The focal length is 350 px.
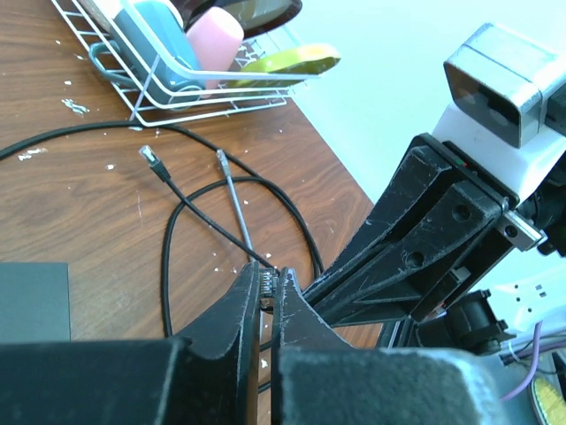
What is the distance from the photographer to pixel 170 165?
43.0 cm

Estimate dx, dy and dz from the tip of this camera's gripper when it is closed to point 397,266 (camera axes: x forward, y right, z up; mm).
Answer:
(31, 65, -2)

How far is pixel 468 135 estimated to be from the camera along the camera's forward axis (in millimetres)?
176

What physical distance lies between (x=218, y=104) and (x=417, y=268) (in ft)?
1.575

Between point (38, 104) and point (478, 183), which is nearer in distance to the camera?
point (478, 183)

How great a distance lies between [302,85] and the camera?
0.843 m

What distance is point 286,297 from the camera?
0.340 ft

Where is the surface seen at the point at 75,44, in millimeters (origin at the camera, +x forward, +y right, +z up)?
(428, -267, 214)

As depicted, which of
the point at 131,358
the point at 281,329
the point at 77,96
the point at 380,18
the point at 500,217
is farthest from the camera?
the point at 380,18

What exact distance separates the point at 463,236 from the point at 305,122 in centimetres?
66.0

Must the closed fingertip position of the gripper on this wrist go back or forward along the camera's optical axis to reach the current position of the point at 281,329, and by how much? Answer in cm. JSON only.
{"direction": "back", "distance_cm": 6.8}

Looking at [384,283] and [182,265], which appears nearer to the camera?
[384,283]

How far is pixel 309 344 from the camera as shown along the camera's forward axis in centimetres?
7.2

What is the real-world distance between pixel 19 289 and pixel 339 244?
45.6cm

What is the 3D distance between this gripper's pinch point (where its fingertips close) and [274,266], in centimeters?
31.5

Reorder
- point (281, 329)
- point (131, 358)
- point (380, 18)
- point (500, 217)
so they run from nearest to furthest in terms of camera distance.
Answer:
point (131, 358) → point (281, 329) → point (500, 217) → point (380, 18)

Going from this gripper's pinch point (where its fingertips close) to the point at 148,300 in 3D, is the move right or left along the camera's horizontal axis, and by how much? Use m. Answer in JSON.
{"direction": "left", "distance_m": 0.123}

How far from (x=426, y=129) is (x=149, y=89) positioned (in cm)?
58.5

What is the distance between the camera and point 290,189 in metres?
0.589

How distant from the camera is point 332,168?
74.5 cm

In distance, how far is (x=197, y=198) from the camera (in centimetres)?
43.0

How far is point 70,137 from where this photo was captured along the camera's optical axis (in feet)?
1.164

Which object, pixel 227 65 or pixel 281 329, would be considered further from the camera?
pixel 227 65

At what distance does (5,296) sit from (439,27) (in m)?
0.784

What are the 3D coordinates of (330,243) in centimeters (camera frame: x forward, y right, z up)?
(58.2, 7.0, -4.8)

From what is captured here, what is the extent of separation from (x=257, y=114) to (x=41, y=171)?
0.404 metres

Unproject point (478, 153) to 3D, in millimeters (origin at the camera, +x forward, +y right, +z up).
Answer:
(174, 97, 31)
